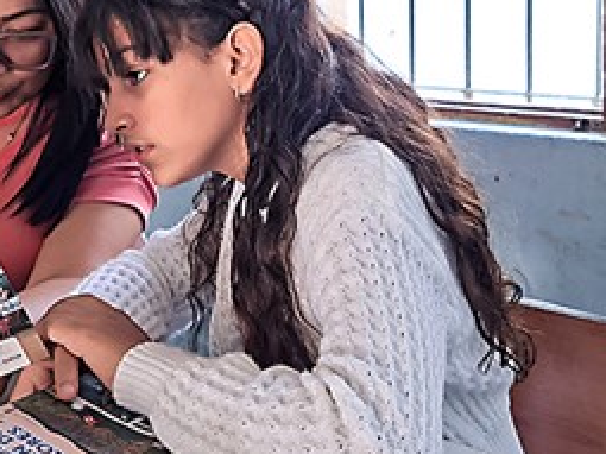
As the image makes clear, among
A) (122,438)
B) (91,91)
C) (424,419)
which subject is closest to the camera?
(424,419)

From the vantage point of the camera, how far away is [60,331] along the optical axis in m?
0.93

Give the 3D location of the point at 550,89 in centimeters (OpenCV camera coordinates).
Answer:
(40, -22, 169)

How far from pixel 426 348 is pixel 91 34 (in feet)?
1.44

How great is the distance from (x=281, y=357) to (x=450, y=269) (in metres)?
0.17

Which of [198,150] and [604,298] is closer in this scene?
[198,150]

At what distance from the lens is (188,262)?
3.65 feet

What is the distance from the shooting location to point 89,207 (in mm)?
1334

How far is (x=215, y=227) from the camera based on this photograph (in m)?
1.09

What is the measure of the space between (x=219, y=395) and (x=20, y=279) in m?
0.63

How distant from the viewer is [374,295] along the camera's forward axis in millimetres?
746

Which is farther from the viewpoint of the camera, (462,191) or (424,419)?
(462,191)

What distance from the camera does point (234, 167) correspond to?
100 centimetres

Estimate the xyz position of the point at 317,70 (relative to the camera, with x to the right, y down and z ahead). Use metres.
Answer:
(0.01, -0.14, 0.95)

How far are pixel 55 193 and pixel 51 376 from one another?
16.5 inches

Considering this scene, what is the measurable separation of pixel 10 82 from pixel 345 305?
0.65m

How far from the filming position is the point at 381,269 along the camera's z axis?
756mm

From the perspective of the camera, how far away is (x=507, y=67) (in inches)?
68.8

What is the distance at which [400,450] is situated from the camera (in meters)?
0.70

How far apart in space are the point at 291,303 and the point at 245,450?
18cm

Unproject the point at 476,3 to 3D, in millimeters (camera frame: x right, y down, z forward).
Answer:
(297, -382, 1775)

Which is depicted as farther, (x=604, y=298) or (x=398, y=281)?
(x=604, y=298)

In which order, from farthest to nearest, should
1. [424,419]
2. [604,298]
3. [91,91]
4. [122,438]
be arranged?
[604,298], [91,91], [122,438], [424,419]
